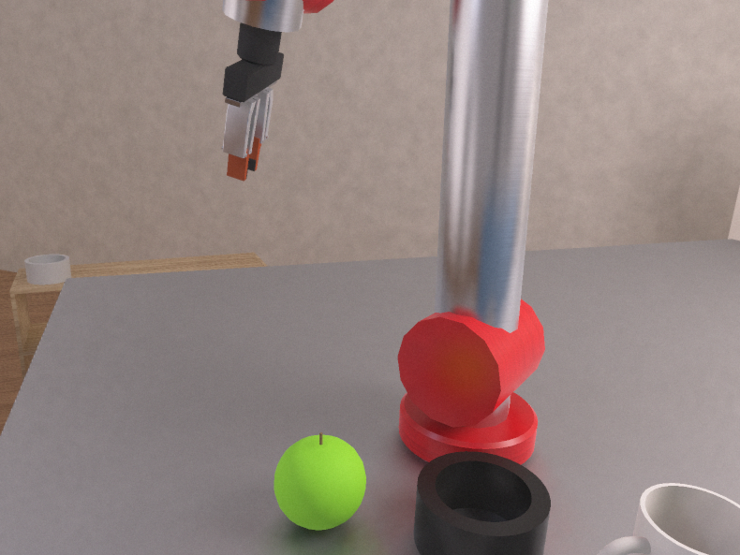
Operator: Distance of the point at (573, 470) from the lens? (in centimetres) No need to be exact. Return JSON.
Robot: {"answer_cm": 57}
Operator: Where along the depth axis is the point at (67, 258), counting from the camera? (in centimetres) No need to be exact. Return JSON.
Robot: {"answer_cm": 135}
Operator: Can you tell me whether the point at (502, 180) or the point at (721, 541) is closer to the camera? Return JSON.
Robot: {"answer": "point at (721, 541)"}
